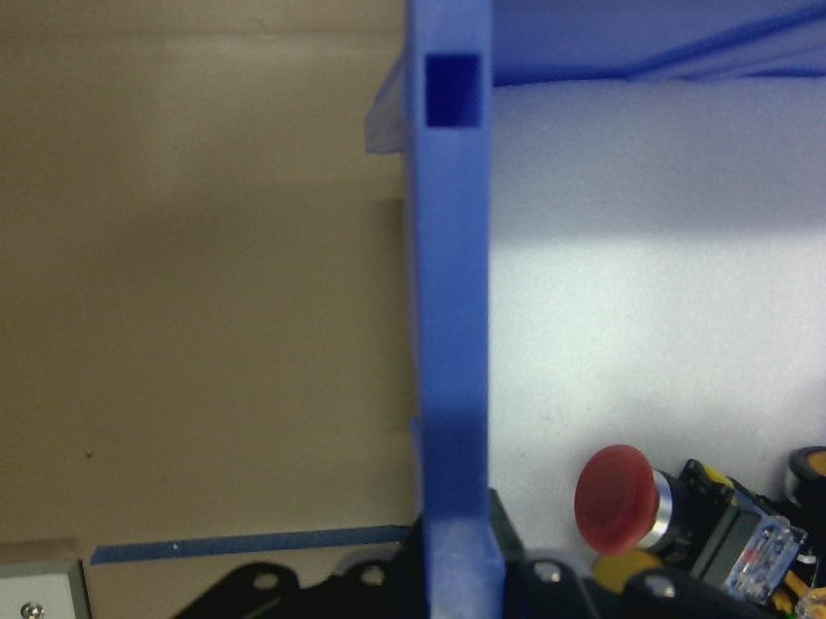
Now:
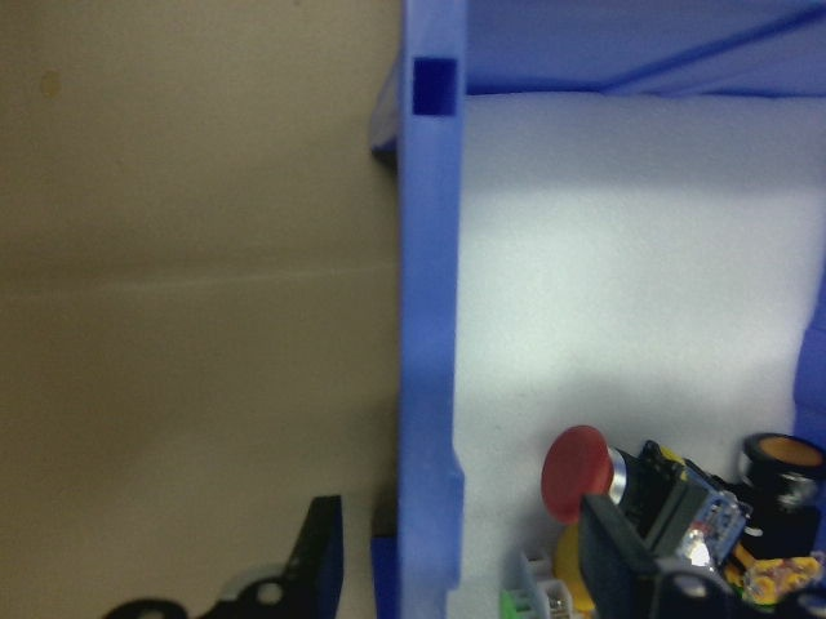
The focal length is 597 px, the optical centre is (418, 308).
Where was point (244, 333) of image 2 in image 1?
[239, 111]
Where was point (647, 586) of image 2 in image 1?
on the gripper
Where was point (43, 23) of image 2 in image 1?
out of view
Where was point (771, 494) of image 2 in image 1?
moved
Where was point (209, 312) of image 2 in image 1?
[208, 88]
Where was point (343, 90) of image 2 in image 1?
out of view
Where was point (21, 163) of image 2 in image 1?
out of view
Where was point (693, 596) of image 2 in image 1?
on the gripper
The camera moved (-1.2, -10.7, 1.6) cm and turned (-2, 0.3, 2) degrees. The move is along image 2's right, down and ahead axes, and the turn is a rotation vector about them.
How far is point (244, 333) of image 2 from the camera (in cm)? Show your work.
Match in image 1: (239, 111)
Lens distortion: small
With the camera's turn undone = (239, 111) rotated by (2, -0.3, -2) degrees = (226, 94)
Disparity in y = 94 - 333 = -239 px
Pixels from centre = 94 - 308 = -214 px
Depth = (focal length * move down - pixels from centre * move ahead) / disparity = (597 * (-10.7) - (-214) * 1.6) / (-239) = (-6387.9 - (-342.4)) / (-239) = -6045.5 / (-239) = 25.3 cm
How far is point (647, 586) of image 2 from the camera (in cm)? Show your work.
Match in image 1: it moves with the camera, so can't triangulate
Estimated depth ≈ 11.1 cm
